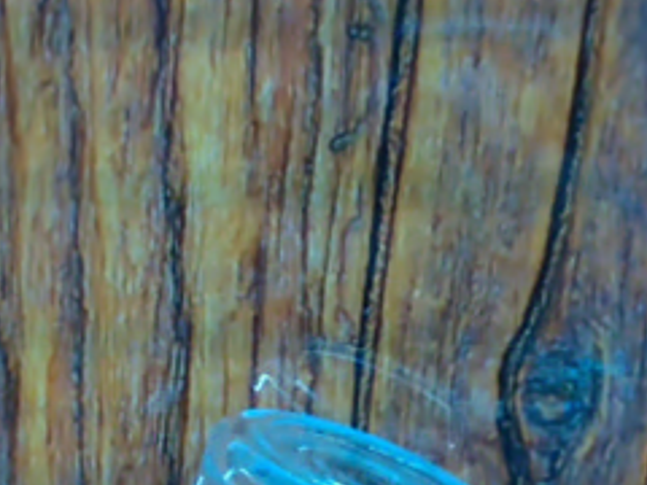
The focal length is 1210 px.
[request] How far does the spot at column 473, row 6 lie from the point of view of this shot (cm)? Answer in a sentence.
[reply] I'd say 29.8 centimetres.
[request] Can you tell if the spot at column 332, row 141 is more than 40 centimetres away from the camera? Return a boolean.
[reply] false
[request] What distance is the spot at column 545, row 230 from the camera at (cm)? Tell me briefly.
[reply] Approximately 30.6 centimetres.
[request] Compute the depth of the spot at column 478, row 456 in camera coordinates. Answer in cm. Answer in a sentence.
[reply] The depth is 31.6 centimetres.
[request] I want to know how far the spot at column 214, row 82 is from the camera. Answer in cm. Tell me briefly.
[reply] Maybe 30.5 centimetres.
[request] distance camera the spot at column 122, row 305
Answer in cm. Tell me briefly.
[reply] 31.6 centimetres.
